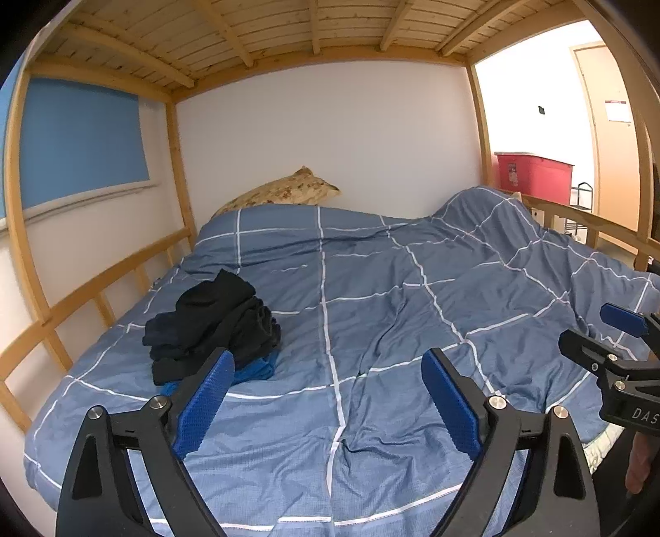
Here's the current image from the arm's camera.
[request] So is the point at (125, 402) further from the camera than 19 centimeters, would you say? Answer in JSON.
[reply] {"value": true}
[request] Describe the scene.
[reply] A wooden-framed bunk with a slatted ceiling above holds a rumpled blue cover with white grid lines. A pile of dark clothing sits on it, and a tan patterned pillow rests by the back wall. Black grippers with blue pads reach in from the edges, and a red container and a door are visible at the right.
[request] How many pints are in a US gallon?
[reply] There are 8 pints in a US gallon.
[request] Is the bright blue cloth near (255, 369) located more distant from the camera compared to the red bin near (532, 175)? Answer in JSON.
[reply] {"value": false}
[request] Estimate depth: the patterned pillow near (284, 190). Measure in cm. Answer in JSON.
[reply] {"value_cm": 105.4}
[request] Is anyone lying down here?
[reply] No, nobody is.
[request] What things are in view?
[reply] Bed, blue cover, dark clothes, pillow, wooden rails, blue window shade, red bin, door, grippers, part of a hand
